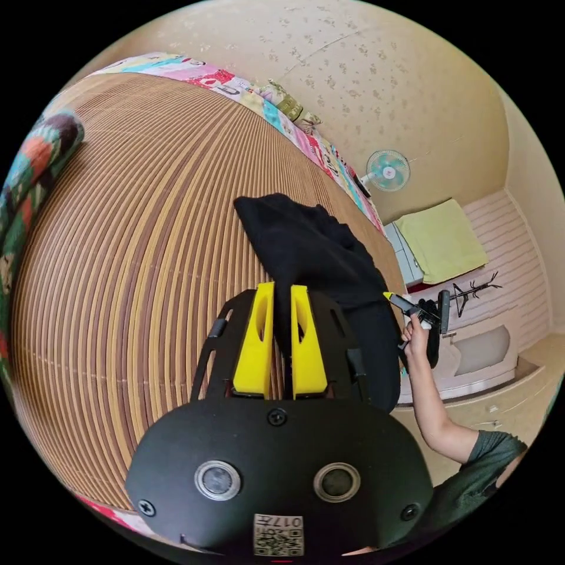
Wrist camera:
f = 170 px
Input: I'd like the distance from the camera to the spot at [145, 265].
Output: I'd estimate 0.109 m.
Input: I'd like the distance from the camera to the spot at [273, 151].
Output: I'd estimate 0.332 m.
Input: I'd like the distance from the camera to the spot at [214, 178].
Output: I'd estimate 0.183 m.
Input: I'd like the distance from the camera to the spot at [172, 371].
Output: I'd estimate 0.101 m.
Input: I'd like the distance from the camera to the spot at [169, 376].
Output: I'd estimate 0.098 m.
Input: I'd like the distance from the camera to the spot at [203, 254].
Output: I'd estimate 0.149 m.
